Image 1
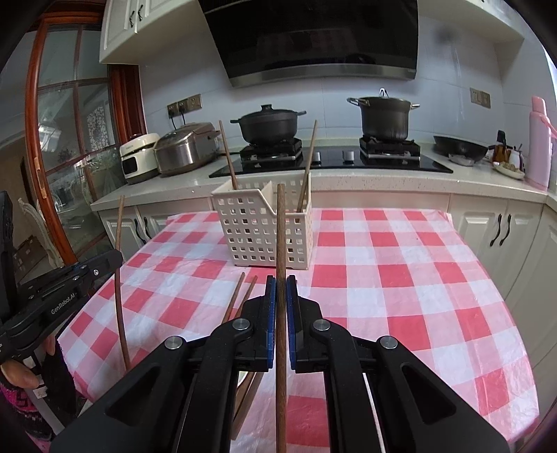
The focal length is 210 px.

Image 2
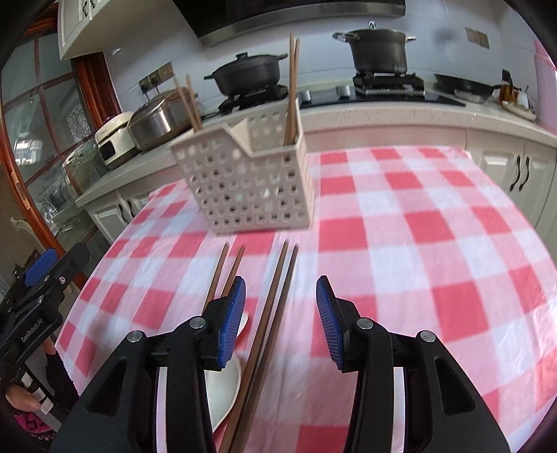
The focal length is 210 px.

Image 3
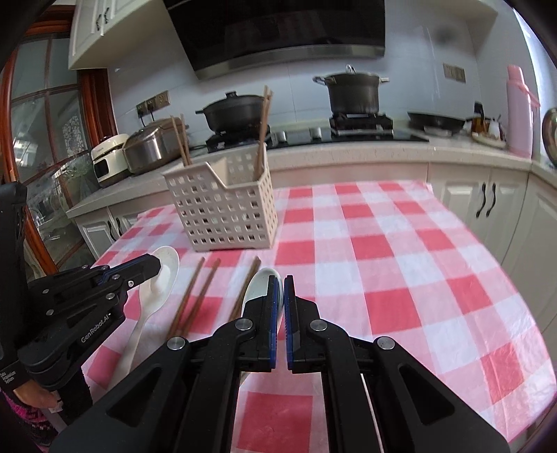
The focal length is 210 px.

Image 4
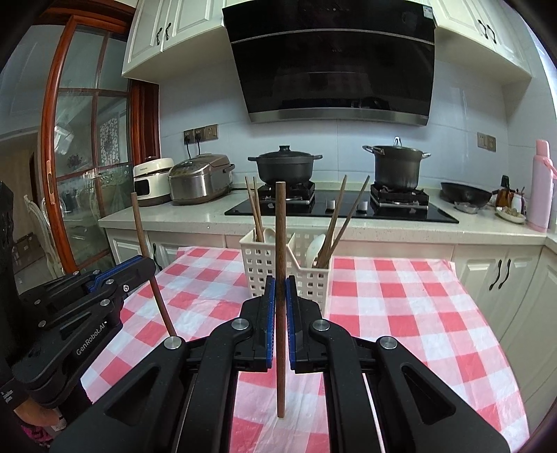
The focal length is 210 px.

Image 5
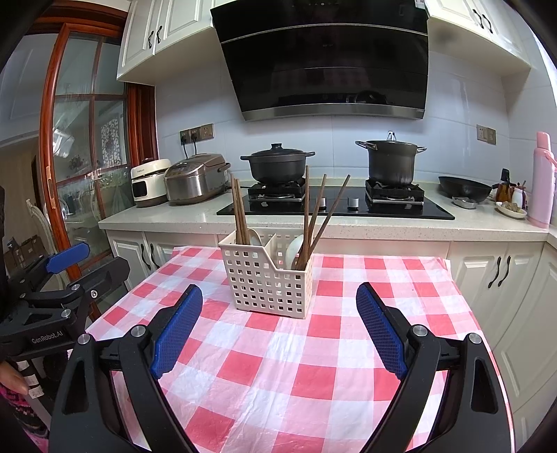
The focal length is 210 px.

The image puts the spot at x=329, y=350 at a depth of two hundred ninety-three millimetres.
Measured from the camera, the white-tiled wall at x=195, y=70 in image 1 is nine hundred twenty millimetres away.
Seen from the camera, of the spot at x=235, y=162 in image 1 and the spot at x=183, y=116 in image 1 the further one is the spot at x=183, y=116 in image 1.
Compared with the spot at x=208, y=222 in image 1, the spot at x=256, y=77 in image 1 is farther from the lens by two hundred forty-one millimetres.
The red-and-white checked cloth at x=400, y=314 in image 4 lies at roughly three hundred forty-three millimetres from the camera.
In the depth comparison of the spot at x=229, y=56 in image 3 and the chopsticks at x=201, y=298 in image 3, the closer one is the chopsticks at x=201, y=298 in image 3.
